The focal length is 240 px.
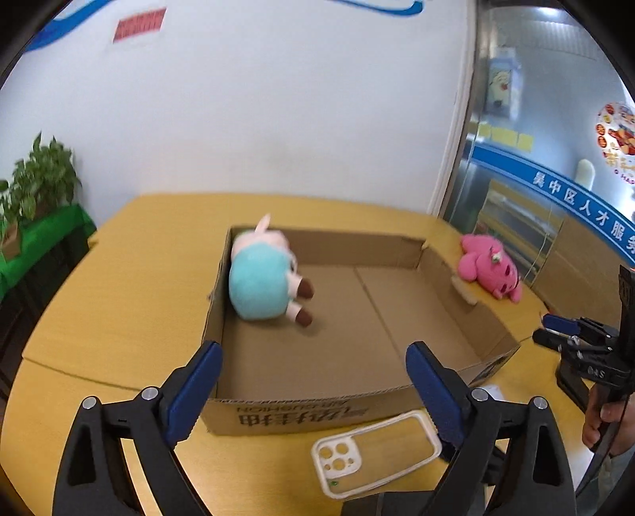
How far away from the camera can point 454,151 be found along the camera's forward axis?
895 millimetres

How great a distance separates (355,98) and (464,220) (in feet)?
2.45

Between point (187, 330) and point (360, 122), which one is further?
point (360, 122)

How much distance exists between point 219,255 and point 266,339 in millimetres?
250

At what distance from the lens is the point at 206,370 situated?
0.09 meters

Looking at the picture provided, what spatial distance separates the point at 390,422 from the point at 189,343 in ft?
0.93

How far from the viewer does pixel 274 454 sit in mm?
202

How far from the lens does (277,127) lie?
0.74 metres

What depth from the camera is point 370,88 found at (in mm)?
702

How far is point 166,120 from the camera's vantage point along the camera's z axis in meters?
0.62

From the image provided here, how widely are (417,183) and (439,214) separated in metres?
0.22

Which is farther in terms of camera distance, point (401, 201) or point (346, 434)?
point (401, 201)

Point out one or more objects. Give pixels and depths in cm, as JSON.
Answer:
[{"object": "pink plush", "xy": [490, 268], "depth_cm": 51.8}, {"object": "open cardboard box", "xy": [298, 413], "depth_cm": 18.8}]

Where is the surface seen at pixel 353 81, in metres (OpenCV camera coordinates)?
(0.146, -0.705, 0.677)

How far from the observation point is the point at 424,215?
40.92 inches

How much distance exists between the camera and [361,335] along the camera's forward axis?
362 mm

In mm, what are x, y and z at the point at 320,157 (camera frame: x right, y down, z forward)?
(28, -438, 841)

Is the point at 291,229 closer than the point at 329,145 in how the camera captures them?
Yes
